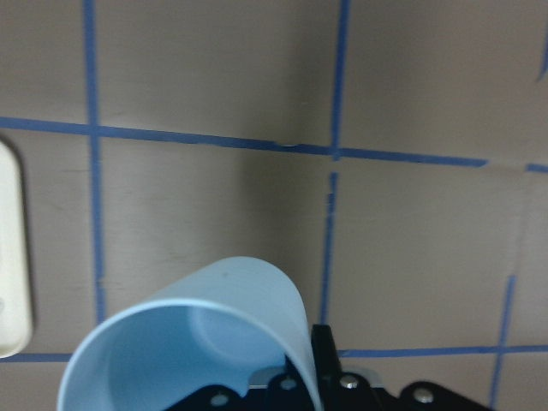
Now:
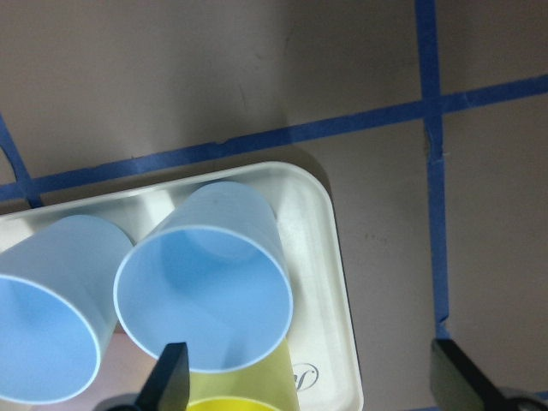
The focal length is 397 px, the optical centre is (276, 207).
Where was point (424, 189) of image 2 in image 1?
[89, 180]
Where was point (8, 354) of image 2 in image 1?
out of view
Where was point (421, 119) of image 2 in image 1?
[91, 136]
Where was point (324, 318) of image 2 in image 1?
[8, 257]
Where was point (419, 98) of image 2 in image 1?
[90, 124]
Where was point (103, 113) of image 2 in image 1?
out of view
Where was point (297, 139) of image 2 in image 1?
[11, 127]
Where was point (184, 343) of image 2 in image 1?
on the gripper
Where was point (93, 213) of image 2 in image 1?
out of view
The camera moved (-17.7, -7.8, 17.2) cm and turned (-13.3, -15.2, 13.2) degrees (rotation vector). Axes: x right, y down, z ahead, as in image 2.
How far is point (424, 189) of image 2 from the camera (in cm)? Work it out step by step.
Same point in image 1: (89, 180)
Lens distortion: small
Corrected for the turn = (89, 180) rotated by (13.3, 15.2, -13.2) degrees = (190, 121)
Parallax in x = 190 - 424 = -234 px
Pixels from centre = 190 - 276 = -86 px
Depth = (focal length · move right - pixels from centre · move ahead) / parallax = (397 · (-17.7) - (-86) · 17.2) / (-234) = (-7026.9 - (-1479.2)) / (-234) = -5547.7 / (-234) = 23.7 cm
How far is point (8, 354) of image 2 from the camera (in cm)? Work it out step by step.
Same point in image 1: out of view, so can't triangulate
Depth ≈ 19.6 cm
